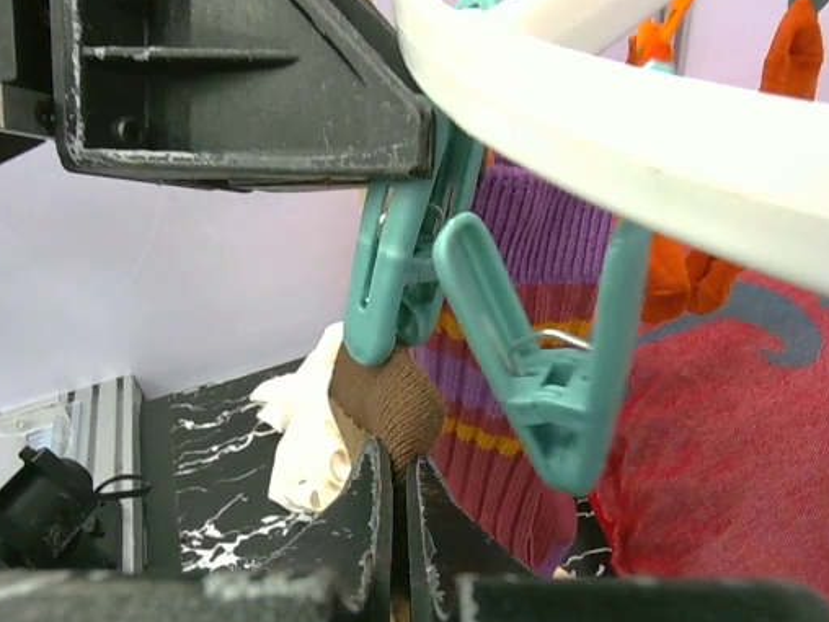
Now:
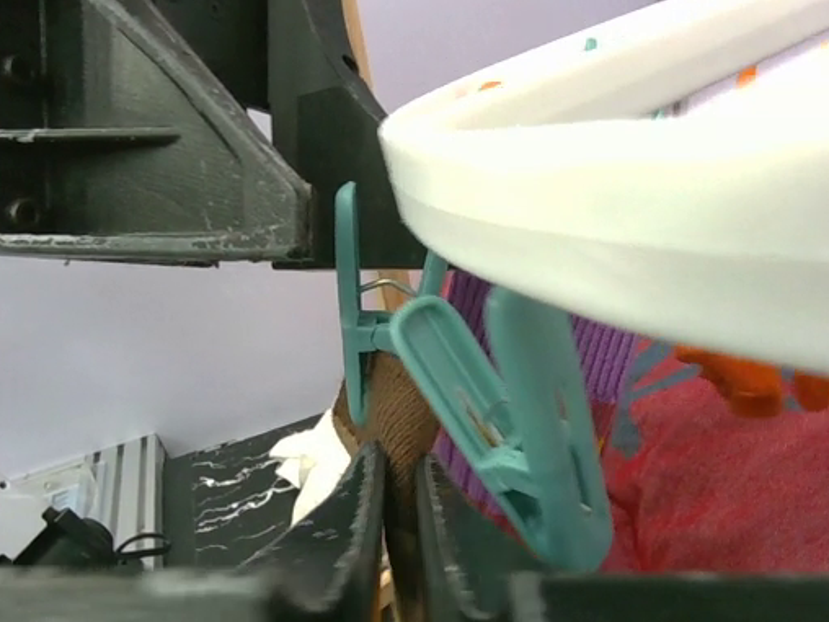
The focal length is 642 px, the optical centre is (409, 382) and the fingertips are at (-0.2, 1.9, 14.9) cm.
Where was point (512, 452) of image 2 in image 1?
[554, 388]
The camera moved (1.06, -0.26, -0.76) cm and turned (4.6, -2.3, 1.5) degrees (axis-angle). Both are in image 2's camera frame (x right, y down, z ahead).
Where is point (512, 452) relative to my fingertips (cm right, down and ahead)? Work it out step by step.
Match in image 1: (554, 388)
Lens distortion: small
Without the rotation = (554, 388) rotated by (-4.6, 2.3, -1.5) degrees = (583, 436)
Parallax in x = 583 - 512 = 71 px
Pixels from centre = 583 - 409 = 174 px
Depth = (focal length * move right - pixels from centre * move ahead) / parallax = (642 * 1.06 - 174 * (-0.76)) / 71 = (680.52 - (-132.24)) / 71 = 812.76 / 71 = 11.4 cm
Right of the camera = (x - centre x) * depth / focal length = (512 - 409) * 11.4 / 642 = 1.8 cm
Down from the camera = (y - centre y) * depth / focal length = (452 - 382) * 11.4 / 642 = 1.2 cm
Offset = (right, down, depth) - fingertips = (1.8, 1.2, 11.4) - (-0.2, 1.9, 14.9) = (2.0, -0.7, -3.5) cm
Would the fingertips close on that exact spot? no
